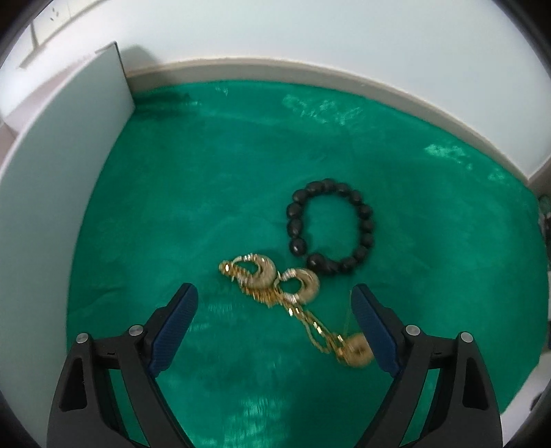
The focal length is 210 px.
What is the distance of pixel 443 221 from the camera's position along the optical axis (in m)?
0.17

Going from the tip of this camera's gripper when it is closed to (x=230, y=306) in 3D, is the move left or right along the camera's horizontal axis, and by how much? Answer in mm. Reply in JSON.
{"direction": "left", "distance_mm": 26}

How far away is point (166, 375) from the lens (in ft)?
0.33

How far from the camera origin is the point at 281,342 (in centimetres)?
11.9

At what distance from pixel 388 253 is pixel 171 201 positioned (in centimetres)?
17.4

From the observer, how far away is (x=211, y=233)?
0.469 ft

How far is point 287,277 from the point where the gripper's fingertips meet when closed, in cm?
1.1

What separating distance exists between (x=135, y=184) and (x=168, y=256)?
75 millimetres

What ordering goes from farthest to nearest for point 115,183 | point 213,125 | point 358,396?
point 213,125
point 115,183
point 358,396

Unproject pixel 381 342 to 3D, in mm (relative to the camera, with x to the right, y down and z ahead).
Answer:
(45, 47, 71)

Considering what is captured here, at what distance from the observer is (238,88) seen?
0.19 meters

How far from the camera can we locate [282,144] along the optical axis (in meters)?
0.18

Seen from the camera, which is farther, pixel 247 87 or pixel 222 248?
pixel 247 87

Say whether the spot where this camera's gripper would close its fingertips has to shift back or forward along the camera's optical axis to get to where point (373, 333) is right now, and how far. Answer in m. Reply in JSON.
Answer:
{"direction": "back", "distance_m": 0.051}

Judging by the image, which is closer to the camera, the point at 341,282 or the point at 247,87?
the point at 341,282

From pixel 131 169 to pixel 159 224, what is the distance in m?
0.07

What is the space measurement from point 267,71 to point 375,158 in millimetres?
144

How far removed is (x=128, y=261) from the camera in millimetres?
127

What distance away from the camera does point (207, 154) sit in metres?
0.17

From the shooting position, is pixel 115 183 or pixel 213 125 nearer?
pixel 115 183

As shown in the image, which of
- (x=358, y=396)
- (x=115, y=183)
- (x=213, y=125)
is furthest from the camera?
(x=213, y=125)

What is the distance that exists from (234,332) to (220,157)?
13.5cm

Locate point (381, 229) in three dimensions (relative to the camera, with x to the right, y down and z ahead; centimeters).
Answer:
(8.9, 0.1, 15.9)

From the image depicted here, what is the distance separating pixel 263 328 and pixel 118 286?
106mm

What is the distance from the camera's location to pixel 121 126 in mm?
175

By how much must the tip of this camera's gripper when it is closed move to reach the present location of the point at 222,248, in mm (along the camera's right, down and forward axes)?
(-33, -22, 9)

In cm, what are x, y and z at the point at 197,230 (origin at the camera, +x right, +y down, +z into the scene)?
(-5.3, 0.1, 14.3)
